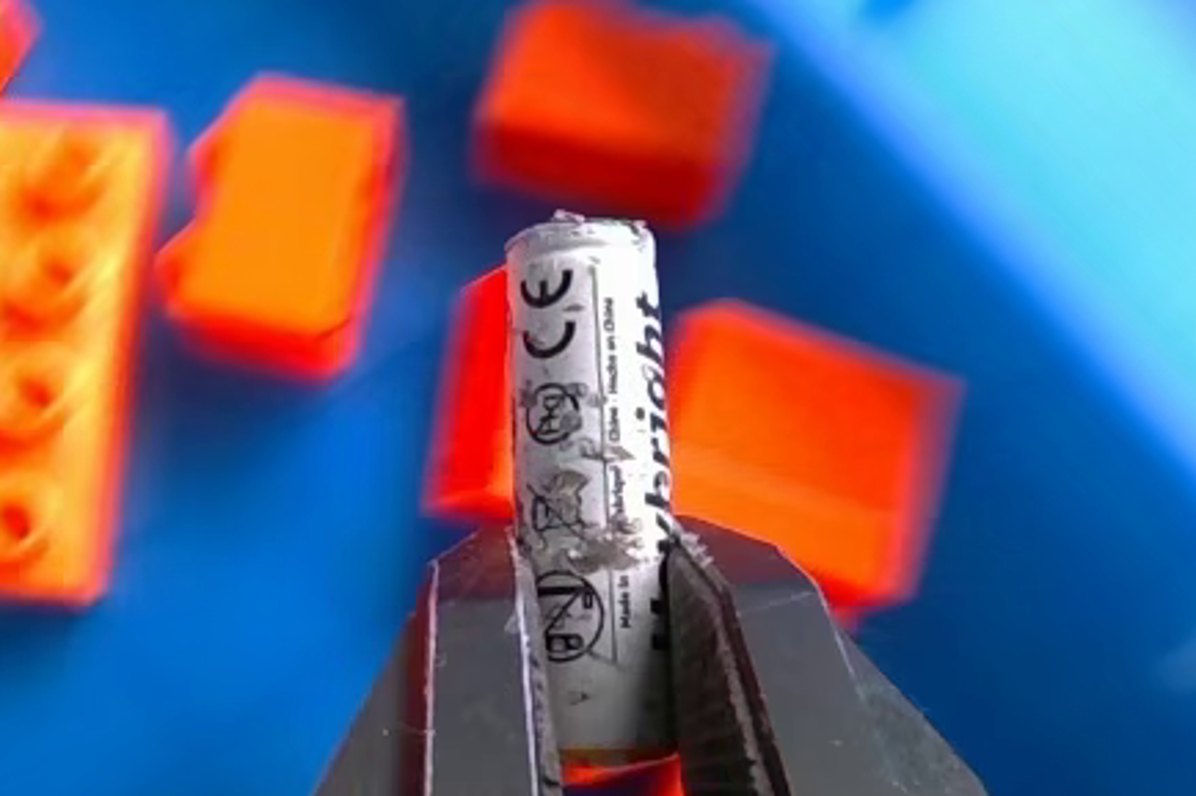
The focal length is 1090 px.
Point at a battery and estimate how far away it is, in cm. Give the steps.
Position in the image: (588, 323)
Endpoints: (583, 218), (604, 760)
Size in the image = √((604 − 583)² + (760 − 218)²) = 542 px
Real size ≈ 5.0 cm
Depth = focal length × real size / size in the image = 1090 × 5.0 / 542 = 10.1 cm
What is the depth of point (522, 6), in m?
0.154
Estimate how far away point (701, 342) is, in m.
0.134
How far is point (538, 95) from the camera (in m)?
0.142
